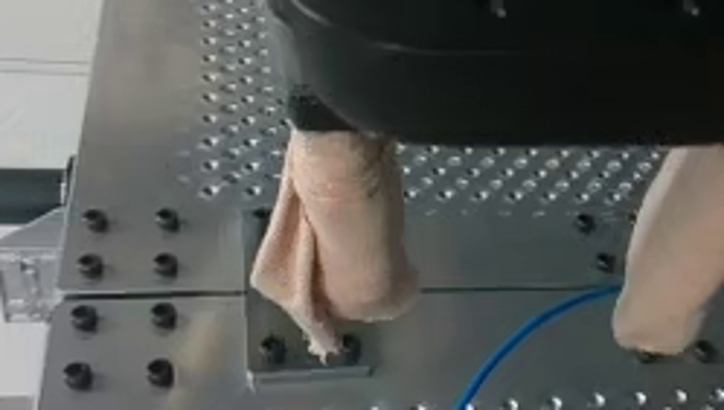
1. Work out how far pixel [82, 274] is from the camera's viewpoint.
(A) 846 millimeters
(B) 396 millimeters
(B)
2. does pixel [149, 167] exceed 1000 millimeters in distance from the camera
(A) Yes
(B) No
(B)
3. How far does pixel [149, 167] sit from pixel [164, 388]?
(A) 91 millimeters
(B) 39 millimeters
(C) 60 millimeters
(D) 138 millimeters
(D)
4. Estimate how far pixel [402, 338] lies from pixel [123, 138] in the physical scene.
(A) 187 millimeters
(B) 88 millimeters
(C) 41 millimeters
(A)
